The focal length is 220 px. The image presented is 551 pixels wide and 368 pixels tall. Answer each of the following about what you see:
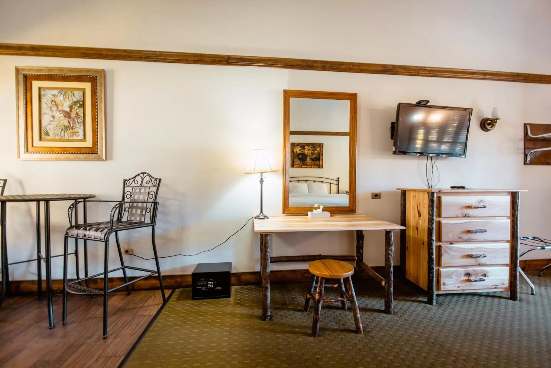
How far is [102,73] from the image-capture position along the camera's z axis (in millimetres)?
2182

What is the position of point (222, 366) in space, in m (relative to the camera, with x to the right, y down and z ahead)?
(-0.32, 1.08, 1.31)

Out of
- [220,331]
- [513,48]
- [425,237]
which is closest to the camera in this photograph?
[220,331]

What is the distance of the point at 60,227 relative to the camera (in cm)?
220

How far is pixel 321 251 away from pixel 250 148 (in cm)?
139

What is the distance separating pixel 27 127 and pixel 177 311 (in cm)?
228

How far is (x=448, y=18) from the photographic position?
2580 millimetres

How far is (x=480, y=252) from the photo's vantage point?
204cm

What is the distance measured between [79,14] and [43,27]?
364mm

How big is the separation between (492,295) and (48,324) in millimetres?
3910

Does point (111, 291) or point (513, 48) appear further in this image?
point (513, 48)

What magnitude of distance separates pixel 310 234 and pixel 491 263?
5.51ft

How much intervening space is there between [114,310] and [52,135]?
1.78m

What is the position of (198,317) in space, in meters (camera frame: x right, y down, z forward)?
(-0.63, 1.09, 1.81)

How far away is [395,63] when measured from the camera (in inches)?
99.9

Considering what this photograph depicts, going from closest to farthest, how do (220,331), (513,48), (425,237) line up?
(220,331)
(425,237)
(513,48)

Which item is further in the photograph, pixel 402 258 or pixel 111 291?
pixel 402 258

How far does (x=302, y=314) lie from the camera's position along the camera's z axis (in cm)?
184

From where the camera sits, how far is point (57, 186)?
2.19m

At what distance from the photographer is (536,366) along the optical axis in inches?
52.0

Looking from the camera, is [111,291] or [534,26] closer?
[111,291]

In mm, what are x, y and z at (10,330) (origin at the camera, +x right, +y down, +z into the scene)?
(-1960, 1084, 1635)

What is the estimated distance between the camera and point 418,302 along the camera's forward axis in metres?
2.02
